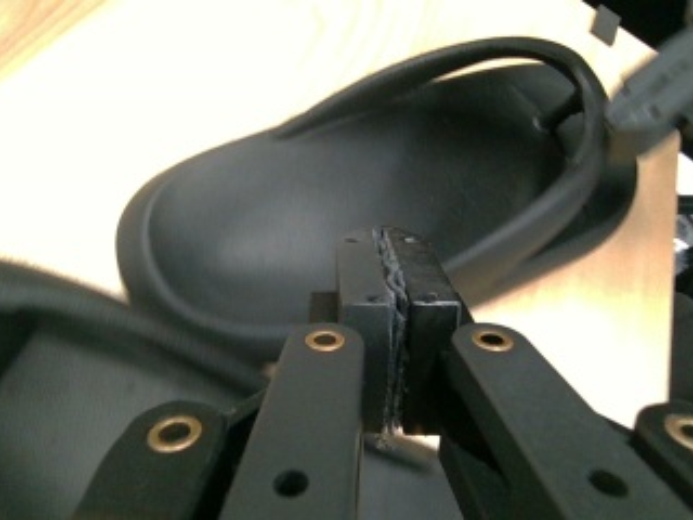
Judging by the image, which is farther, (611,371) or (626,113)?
(611,371)

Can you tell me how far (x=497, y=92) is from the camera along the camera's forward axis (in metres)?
0.244

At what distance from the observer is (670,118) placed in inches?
5.82

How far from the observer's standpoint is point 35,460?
5.09 inches

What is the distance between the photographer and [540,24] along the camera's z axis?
0.345 m

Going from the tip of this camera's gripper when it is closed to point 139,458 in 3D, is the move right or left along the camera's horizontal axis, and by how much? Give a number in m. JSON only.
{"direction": "left", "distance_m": 0.031}

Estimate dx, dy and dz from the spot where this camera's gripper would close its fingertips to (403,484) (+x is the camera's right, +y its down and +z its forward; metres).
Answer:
(0.011, 0.067, 0.033)

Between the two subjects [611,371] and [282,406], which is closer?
[282,406]

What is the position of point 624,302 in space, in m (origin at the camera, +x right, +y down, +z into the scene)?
(0.147, 0.022, 0.252)

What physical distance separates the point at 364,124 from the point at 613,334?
0.531 feet

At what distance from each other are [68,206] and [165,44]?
0.096 metres

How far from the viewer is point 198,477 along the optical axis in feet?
0.170

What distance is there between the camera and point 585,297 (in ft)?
0.793

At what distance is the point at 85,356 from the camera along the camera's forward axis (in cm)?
14.0

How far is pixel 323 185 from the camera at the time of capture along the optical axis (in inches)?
7.87

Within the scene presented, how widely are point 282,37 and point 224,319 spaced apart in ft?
0.553

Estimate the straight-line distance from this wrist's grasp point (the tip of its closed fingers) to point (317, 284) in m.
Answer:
0.069

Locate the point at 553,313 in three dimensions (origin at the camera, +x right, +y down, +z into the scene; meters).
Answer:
(0.100, 0.026, 0.230)

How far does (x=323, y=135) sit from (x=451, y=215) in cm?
6.6

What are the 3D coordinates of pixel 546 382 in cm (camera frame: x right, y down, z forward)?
(2.7, 1.7, 6.5)

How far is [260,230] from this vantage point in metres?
0.179

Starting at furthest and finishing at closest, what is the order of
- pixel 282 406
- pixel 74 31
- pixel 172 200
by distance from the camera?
1. pixel 74 31
2. pixel 172 200
3. pixel 282 406

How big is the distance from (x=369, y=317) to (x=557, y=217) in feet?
0.390

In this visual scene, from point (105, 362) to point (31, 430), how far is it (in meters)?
0.028

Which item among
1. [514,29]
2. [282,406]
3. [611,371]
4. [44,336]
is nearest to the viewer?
[282,406]

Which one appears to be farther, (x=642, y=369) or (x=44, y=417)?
(x=642, y=369)

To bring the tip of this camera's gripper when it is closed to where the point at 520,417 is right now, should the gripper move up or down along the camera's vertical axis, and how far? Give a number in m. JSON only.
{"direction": "down", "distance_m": 0.017}
